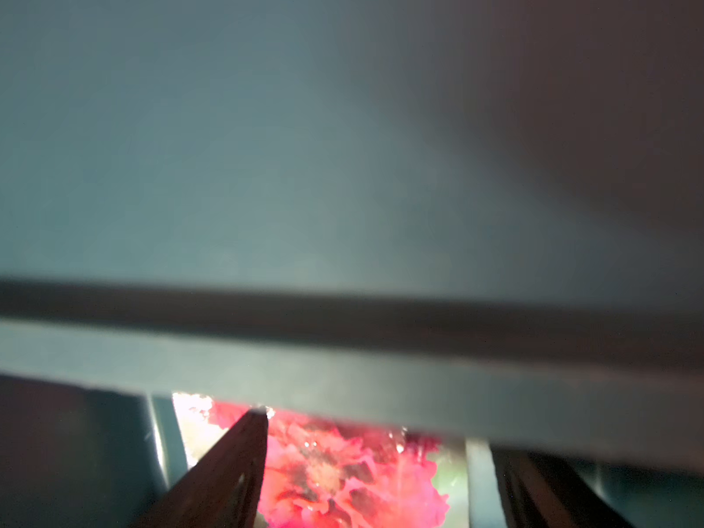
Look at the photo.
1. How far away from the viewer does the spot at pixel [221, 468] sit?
The spot at pixel [221, 468] sits about 7.4 cm away.
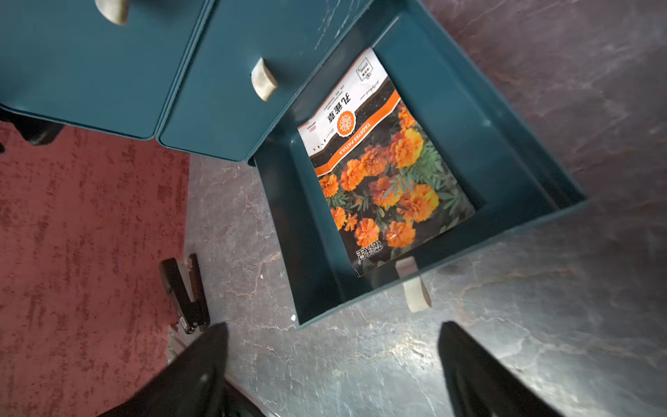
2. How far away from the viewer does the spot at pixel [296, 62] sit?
The spot at pixel [296, 62] sits about 16.3 cm away.
